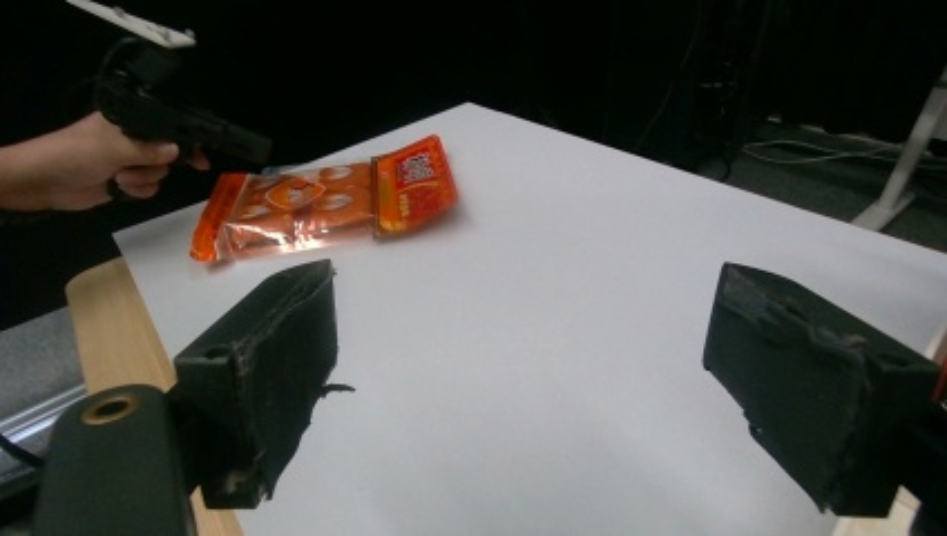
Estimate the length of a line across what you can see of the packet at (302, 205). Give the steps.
Real span ≈ 25.8 cm
Edges: (196, 225), (451, 178)
Apparent span = sqrt((451 - 196)^2 + (225 - 178)^2) = 259 px
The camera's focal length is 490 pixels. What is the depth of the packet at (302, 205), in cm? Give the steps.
Depth = focal length * real span / apparent span = 490 * 25.8 / 259 = 48.8 cm
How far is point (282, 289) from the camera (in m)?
0.08
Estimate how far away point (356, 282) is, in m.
0.42
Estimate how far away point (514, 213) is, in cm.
48.3
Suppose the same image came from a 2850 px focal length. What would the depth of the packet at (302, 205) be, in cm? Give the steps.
Depth = focal length * real span / apparent span = 2850 * 25.8 / 259 = 283.9 cm
